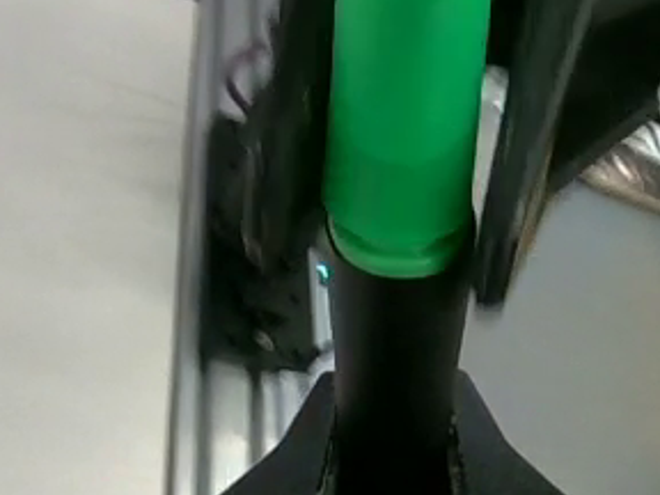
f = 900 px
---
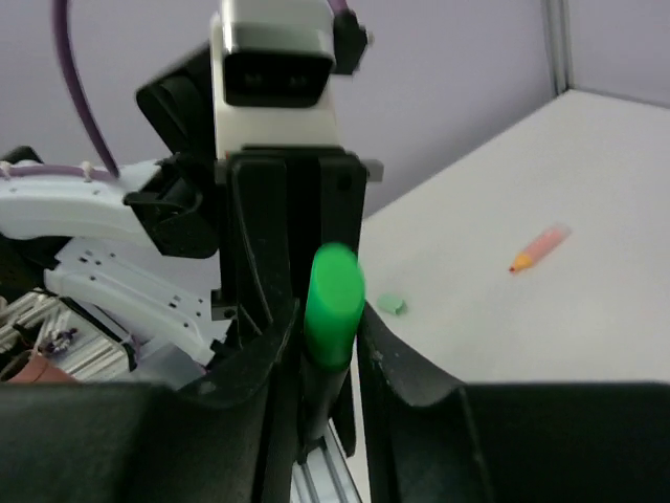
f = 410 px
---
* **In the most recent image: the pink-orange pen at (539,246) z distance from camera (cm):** 55
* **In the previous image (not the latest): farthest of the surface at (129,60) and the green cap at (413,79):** surface at (129,60)
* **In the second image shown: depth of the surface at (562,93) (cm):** 84
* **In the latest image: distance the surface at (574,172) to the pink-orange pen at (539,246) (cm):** 17
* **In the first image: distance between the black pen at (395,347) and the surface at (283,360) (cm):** 43
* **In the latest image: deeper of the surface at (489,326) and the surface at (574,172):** surface at (574,172)
